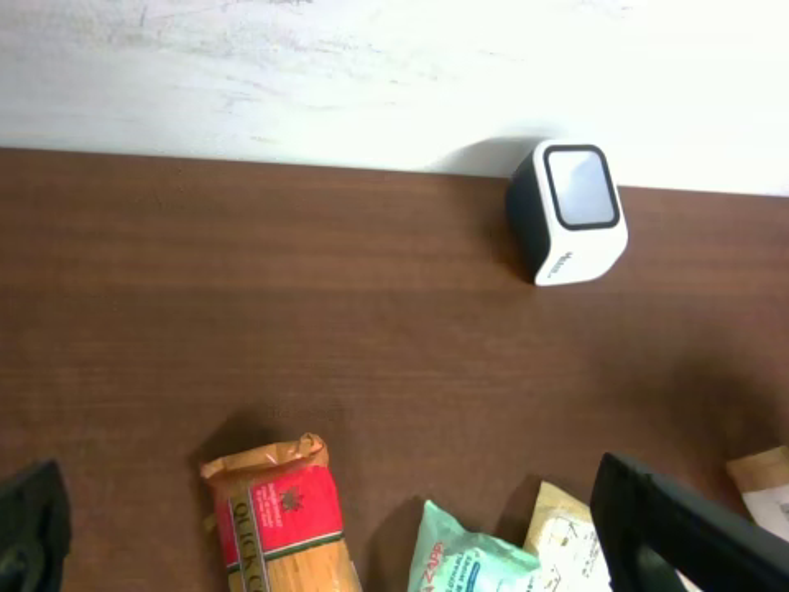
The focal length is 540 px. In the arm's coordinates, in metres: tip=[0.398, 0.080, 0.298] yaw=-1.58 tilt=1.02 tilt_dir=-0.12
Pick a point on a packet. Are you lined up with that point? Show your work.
Packet: at (466, 561)
Where the gripper would land, going straight down: (249, 590)
Error right in the image ≈ 0.142 m
Error up in the image ≈ 0.017 m
Image right, in the arm's axes = (cos(yaw), sin(yaw)) = (cos(-1.58), sin(-1.58)) = (-0.009, -1.000)
Image up, in the arm's axes = (-sin(yaw), cos(yaw)) = (1.000, -0.009)
Move = error right × image right + error up × image up = 0.142 × (-0.009, -1.000) + 0.017 × (1.000, -0.009) = (0.016, -0.142) m
New position = tip + move = (0.398, 0.080) + (0.016, -0.142) = (0.414, -0.062) m
Distance to move = √(0.016² + (-0.142)²) = 0.143 m
Lined up (within 0.02 m)? 0.143 ≥ 0.02, so no
